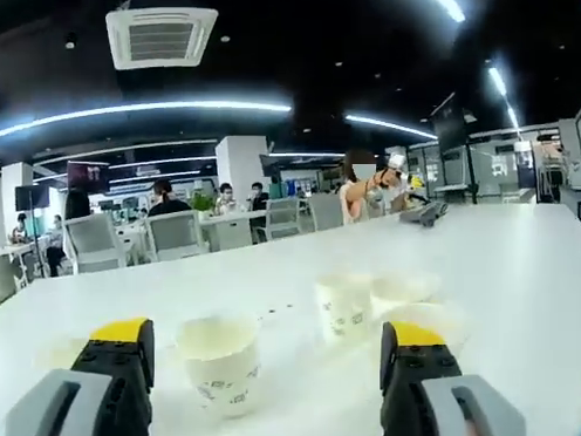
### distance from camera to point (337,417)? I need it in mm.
153 mm.

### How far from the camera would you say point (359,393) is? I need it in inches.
7.1 in.

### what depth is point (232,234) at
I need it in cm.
265.2 cm.

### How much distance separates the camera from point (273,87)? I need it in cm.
327.6 cm.

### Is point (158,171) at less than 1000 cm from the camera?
Yes.

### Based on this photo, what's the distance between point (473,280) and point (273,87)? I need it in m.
3.604 m.

